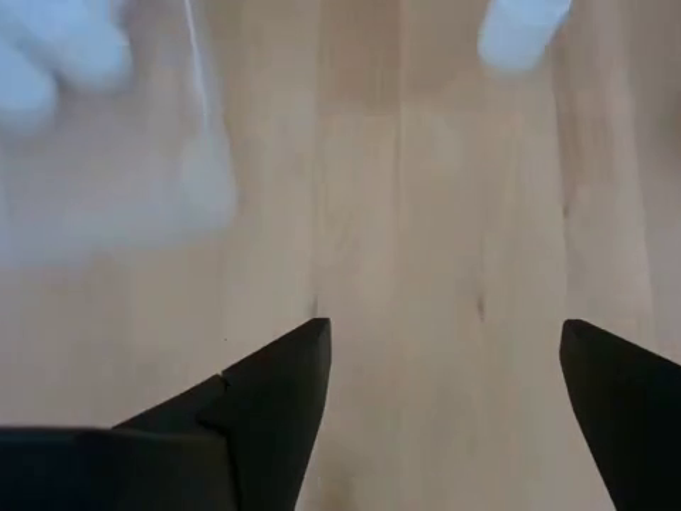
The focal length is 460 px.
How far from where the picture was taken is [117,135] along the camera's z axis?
0.878ft

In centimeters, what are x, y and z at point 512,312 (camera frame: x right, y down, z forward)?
(9.3, 3.1, 23.9)

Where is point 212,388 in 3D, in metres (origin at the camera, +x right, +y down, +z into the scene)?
(-0.019, 0.020, 0.072)

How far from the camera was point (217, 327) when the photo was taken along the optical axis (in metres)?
0.243

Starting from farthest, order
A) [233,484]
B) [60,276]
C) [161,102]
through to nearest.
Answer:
[161,102] > [60,276] > [233,484]

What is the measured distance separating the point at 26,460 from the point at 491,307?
228mm

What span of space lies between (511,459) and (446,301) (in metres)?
0.086

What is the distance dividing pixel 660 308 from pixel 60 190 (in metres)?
0.334

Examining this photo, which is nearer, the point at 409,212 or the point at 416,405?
the point at 416,405

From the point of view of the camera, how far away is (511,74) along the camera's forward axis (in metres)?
0.269

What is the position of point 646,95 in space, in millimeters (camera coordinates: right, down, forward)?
(190, -100, 265)

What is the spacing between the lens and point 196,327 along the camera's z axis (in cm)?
24.3

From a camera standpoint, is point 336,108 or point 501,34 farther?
point 336,108

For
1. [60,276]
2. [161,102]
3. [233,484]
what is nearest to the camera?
[233,484]

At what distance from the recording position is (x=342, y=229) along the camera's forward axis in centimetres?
25.2

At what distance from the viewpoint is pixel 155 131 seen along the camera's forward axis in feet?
0.878

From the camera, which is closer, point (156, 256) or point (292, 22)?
point (156, 256)

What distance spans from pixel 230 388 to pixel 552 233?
22.5cm

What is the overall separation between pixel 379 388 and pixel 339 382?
0.067 feet

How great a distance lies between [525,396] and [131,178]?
0.241 metres

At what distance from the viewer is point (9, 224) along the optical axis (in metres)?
0.258

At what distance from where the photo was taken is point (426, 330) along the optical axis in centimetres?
23.8

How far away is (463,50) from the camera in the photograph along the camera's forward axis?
0.899 ft
